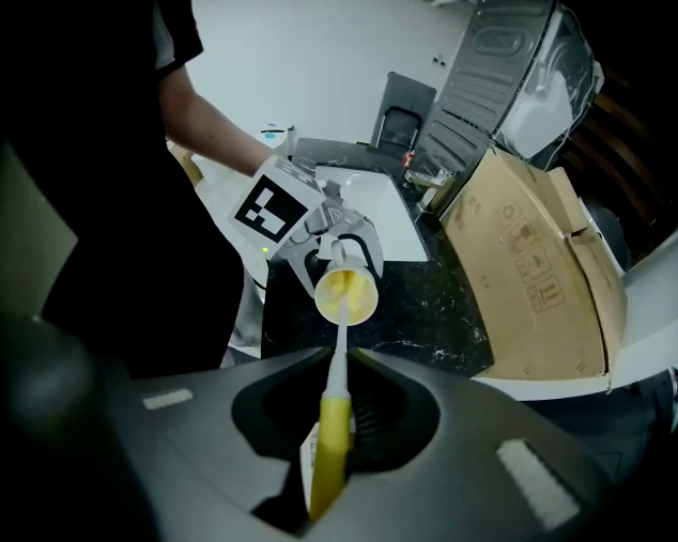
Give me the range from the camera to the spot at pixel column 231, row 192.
Approximately 154.5cm

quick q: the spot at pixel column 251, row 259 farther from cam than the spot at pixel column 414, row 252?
Yes

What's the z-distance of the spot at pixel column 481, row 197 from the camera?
Approximately 30.0cm

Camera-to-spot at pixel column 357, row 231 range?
Approximately 19.2cm

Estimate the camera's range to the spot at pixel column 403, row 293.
Approximately 31.9cm

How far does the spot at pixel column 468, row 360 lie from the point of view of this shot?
Approximately 26.3cm

